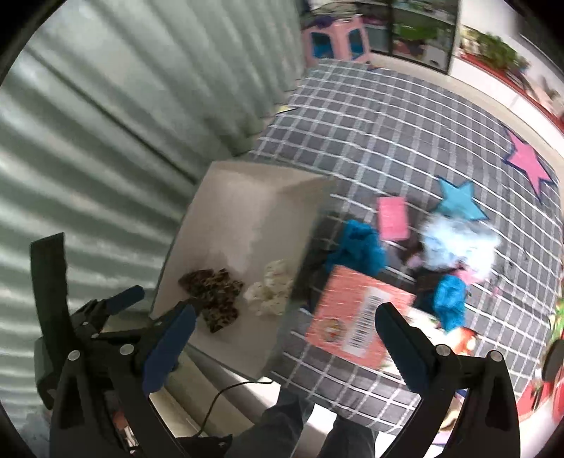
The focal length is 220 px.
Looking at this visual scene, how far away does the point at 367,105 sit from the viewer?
389 mm

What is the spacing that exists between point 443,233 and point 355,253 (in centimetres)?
12.8

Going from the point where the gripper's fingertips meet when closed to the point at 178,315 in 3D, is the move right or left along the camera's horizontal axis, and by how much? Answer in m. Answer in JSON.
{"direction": "left", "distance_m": 0.049}

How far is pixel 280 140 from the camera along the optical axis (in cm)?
42.4

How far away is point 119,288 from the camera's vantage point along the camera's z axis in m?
0.74

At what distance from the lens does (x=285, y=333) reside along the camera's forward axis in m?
0.28

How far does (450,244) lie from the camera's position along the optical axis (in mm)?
220

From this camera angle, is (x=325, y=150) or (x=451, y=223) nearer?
(x=451, y=223)

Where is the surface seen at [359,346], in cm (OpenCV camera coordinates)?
(6.6, 9.3, 16.6)

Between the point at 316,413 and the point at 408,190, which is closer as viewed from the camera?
the point at 408,190

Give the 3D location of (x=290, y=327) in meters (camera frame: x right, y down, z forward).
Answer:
(0.009, 0.127, 0.300)

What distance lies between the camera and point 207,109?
769 mm

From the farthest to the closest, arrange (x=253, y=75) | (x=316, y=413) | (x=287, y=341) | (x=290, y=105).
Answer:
1. (x=253, y=75)
2. (x=316, y=413)
3. (x=290, y=105)
4. (x=287, y=341)

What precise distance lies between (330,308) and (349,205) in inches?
8.56

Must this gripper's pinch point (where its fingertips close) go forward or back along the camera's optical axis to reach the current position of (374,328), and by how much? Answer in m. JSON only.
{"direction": "forward", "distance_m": 0.037}

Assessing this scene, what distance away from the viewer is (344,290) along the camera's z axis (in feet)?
0.60

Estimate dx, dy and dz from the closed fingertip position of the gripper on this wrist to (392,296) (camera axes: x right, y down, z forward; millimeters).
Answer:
(94, 12, 40)

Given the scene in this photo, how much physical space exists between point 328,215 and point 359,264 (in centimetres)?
10.6

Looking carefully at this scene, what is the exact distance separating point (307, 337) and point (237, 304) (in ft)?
0.64

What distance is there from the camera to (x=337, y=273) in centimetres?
19.1

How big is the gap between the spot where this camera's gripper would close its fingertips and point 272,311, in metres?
0.19

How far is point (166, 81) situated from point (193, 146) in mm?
340

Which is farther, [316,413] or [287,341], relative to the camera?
[316,413]

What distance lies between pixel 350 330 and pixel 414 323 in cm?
12.2

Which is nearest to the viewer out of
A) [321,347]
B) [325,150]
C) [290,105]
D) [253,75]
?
[321,347]

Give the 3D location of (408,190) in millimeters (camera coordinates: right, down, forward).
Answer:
(216, -88, 328)

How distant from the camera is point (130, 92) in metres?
0.46
